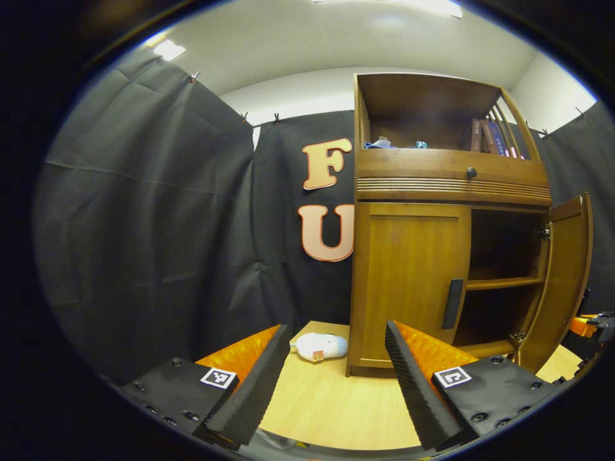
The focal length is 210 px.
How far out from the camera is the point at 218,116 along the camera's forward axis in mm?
872

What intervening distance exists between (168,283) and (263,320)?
625 mm

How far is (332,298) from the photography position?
104.8cm

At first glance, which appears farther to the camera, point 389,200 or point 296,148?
point 296,148

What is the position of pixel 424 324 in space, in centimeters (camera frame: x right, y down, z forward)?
(28.1, 27.0, 39.6)

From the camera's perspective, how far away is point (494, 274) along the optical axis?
412mm

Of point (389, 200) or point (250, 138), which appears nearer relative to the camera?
point (389, 200)

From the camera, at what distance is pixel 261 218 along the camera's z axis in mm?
1171

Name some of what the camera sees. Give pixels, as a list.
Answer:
- pale wooden table [338,410]

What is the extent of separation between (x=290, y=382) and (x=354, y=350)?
24.0 cm

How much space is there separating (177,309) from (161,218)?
0.396m

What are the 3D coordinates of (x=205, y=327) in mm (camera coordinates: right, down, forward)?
(-487, 493, 760)

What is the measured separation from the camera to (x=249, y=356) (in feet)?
0.321

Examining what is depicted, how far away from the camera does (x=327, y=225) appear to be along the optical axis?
1033 mm

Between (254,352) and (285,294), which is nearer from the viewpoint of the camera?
(254,352)

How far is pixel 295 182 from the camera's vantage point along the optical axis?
114.1 centimetres

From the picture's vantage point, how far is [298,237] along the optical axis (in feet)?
3.702

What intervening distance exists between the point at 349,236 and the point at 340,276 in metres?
0.245
